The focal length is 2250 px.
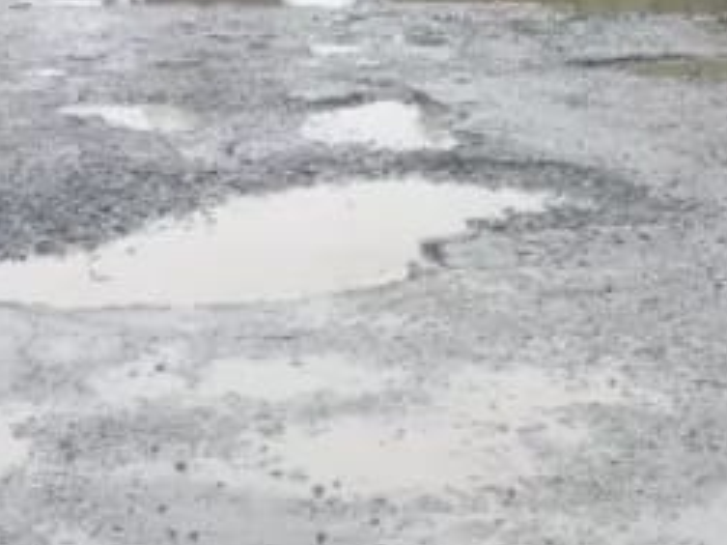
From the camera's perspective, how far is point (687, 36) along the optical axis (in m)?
12.4

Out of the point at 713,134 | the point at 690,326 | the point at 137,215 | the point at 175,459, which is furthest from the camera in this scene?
the point at 713,134

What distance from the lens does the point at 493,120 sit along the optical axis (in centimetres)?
962

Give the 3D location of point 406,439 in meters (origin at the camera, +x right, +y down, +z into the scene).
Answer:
(0.11, 0.40, 5.46)

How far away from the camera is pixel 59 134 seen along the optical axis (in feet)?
30.6

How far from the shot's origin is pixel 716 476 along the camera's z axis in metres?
5.17

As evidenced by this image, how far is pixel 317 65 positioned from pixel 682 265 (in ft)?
14.1

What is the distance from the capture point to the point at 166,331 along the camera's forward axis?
6390 millimetres

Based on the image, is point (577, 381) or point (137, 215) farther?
point (137, 215)

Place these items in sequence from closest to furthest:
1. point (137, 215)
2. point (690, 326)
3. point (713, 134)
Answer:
point (690, 326) < point (137, 215) < point (713, 134)

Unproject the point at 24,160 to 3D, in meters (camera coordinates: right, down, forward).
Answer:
(-1.30, -0.43, 8.77)

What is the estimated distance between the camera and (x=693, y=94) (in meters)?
10.5

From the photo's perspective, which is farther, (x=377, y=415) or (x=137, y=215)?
(x=137, y=215)

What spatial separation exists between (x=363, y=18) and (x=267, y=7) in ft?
2.54

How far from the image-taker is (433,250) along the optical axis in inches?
288

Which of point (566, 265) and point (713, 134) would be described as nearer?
point (566, 265)

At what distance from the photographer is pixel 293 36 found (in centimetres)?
1219

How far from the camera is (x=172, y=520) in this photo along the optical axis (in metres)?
4.95

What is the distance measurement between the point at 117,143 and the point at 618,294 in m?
3.01

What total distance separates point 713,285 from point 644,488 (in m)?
1.89

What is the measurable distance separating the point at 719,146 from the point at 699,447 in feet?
13.0

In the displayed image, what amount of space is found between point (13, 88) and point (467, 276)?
4.13 metres

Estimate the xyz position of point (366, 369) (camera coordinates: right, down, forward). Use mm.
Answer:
(9, 257, 6020)
